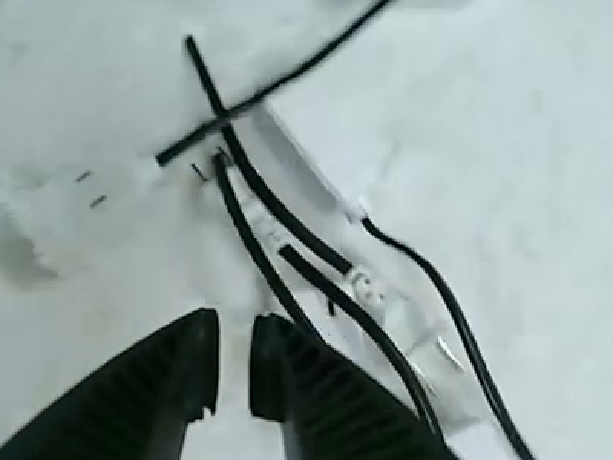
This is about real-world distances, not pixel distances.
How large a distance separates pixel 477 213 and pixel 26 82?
0.189m

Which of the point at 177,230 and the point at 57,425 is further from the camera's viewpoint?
the point at 177,230

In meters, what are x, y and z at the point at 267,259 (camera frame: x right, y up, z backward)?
(-0.013, -0.010, -0.235)

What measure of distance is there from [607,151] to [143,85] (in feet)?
0.602

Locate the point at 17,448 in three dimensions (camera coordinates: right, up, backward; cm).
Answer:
(-3.9, -3.0, -9.2)

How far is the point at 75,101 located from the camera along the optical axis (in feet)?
0.919

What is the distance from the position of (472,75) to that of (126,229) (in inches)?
5.87

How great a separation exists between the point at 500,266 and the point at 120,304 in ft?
0.461

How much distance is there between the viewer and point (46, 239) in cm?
26.1

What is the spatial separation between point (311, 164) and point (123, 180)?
0.260ft

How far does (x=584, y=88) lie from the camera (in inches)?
10.91

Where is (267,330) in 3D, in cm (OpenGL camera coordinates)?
(-0.7, -1.9, -13.2)

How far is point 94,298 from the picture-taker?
0.254 meters

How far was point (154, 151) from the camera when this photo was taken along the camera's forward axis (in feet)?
0.895

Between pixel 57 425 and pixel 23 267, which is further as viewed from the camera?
pixel 23 267

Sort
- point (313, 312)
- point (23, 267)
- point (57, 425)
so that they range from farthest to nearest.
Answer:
point (23, 267), point (313, 312), point (57, 425)

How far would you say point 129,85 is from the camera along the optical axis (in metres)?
0.282

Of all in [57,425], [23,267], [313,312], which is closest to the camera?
[57,425]

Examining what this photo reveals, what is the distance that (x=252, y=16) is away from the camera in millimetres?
291

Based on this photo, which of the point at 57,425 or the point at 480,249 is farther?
the point at 480,249

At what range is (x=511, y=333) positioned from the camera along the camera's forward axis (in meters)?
0.248

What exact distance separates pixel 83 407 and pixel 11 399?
0.163 meters

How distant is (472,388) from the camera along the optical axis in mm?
242
